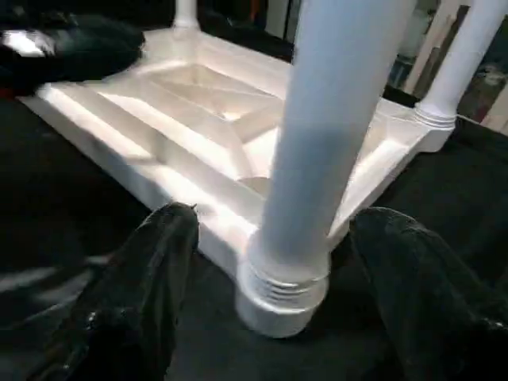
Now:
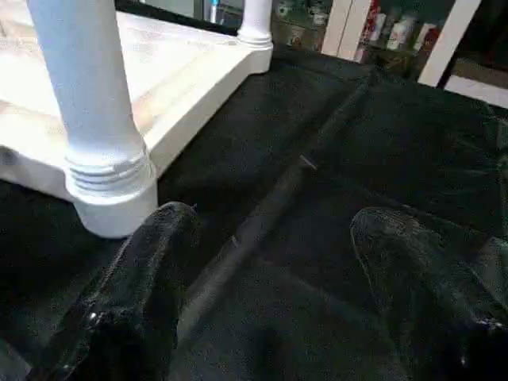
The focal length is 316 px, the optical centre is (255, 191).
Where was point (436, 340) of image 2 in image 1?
on the gripper
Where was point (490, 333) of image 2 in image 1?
on the gripper
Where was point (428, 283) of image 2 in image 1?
on the gripper
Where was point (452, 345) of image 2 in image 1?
on the gripper
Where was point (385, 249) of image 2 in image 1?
on the gripper
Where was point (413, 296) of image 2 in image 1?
on the gripper
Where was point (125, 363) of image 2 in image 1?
on the gripper
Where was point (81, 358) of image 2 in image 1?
on the gripper
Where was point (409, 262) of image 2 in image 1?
on the gripper
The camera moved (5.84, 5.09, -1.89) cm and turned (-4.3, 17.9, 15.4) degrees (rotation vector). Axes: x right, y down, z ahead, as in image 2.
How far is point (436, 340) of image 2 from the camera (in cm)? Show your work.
In image 1: it moves with the camera, so can't triangulate
Estimated depth ~ 6.5 cm
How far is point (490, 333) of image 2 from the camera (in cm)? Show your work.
In image 1: it moves with the camera, so can't triangulate
Estimated depth ~ 5.5 cm
